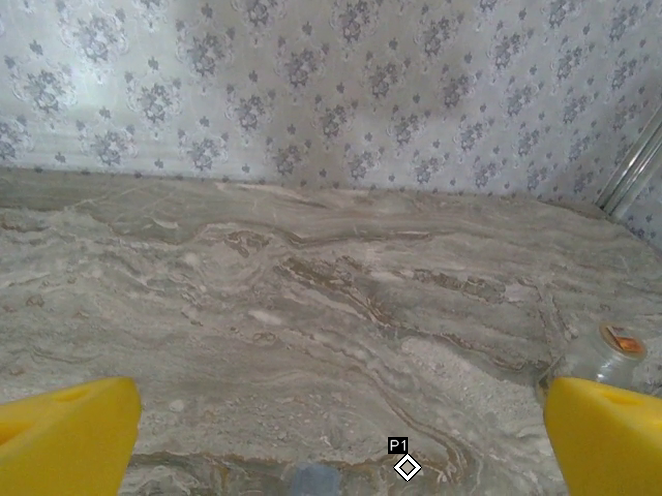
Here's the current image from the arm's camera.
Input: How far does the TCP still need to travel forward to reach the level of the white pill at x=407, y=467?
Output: 135 mm
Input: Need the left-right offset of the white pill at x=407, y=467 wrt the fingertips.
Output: 51 mm to the right
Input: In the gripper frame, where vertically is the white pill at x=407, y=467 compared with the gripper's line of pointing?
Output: 209 mm down
